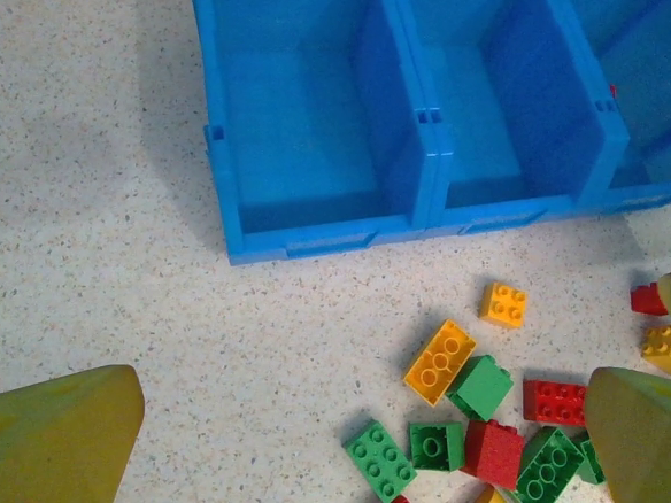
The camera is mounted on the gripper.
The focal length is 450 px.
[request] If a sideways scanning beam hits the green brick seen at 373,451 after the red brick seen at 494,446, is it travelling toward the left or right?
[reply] left
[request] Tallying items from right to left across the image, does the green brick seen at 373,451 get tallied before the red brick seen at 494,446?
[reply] no
